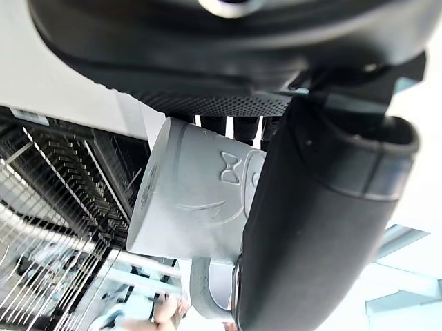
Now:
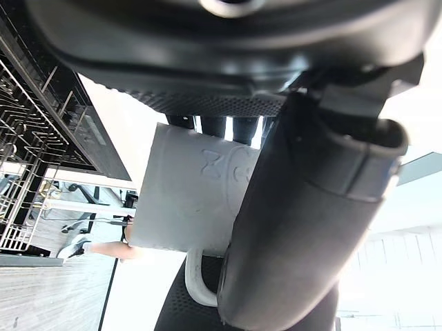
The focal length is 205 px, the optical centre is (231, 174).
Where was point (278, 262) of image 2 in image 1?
moved
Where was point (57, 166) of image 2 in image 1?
[120, 248]
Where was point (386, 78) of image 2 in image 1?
on the gripper
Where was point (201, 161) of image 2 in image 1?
moved
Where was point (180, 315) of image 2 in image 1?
out of view
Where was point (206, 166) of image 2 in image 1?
moved
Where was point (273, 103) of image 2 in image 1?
on the gripper
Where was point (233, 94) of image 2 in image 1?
on the gripper
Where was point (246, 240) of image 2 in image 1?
on the gripper
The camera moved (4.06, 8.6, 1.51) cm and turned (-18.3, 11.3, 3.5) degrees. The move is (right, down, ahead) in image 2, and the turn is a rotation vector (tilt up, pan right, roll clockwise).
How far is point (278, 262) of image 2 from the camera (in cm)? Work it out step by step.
Match in image 1: it moved, so can't triangulate
Estimated depth: about 5.7 cm
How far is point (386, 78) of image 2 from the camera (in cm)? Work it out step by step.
Match in image 1: it moves with the camera, so can't triangulate
Estimated depth: about 4.5 cm
